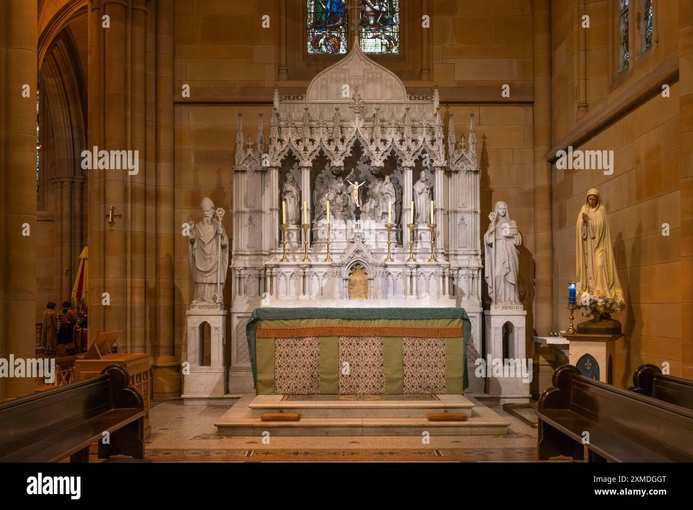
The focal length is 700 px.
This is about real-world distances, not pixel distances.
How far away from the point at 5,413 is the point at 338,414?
449 centimetres

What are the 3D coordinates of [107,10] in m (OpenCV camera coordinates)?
(-3.82, -3.91, 11.26)

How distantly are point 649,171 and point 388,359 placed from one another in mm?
3808

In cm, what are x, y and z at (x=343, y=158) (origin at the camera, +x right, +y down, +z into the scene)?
(-5, -147, 1065)

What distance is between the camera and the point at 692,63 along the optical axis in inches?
264

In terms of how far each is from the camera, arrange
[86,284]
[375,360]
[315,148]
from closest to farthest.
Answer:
[375,360] < [315,148] < [86,284]

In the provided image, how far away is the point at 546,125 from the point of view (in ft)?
37.7

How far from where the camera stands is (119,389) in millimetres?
6461

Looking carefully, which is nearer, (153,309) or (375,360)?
(375,360)

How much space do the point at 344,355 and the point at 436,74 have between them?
5387 mm

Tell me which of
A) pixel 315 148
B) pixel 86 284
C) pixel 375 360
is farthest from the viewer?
pixel 86 284

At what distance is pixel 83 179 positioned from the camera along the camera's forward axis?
21.2m

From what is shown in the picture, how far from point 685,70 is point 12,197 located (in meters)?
6.49

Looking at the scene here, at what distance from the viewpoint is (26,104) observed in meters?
6.61

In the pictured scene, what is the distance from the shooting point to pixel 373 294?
1018cm

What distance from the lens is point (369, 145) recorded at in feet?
34.8

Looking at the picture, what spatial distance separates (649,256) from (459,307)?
2.80 metres

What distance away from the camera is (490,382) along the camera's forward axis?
34.3ft

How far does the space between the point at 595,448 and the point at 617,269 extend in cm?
465

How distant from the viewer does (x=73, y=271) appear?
20422 millimetres

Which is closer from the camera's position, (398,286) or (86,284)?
(398,286)

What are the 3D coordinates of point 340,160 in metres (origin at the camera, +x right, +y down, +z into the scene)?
(-0.08, -1.42, 10.59)
